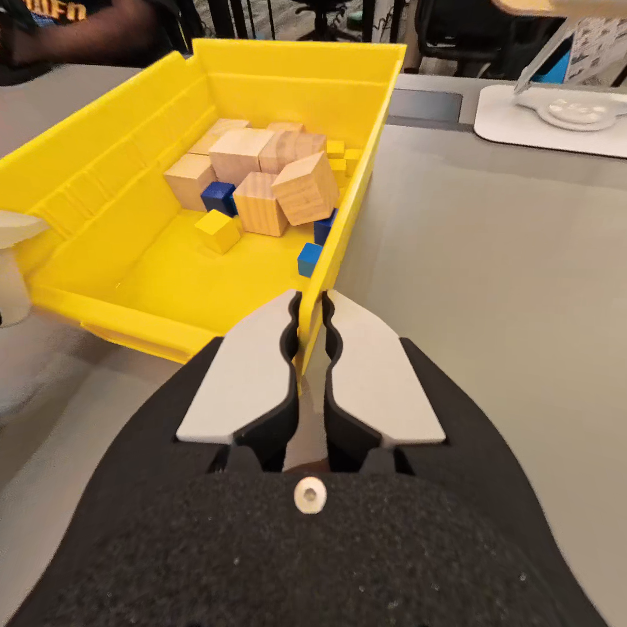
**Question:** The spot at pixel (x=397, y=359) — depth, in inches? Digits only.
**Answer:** 3

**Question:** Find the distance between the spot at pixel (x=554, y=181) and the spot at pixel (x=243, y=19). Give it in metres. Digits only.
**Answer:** 2.86

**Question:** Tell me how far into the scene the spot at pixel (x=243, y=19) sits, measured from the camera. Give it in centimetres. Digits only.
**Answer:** 203

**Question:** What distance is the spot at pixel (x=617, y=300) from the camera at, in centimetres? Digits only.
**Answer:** 20

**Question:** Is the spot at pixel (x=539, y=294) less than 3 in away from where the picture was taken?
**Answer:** No.

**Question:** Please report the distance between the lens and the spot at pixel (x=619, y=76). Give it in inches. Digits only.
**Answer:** 42

